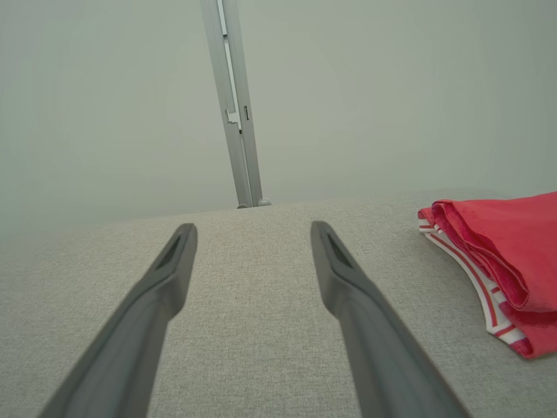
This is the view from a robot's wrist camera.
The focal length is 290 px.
Between the garment at 539,262 and the spot at pixel 221,237, the one closer to the camera is the garment at 539,262.
Comparing how far the spot at pixel 194,326 and the spot at pixel 87,248 are from the camera, the nearer is the spot at pixel 194,326.
The distance between the lens and the spot at pixel 366,217 is 415 millimeters.
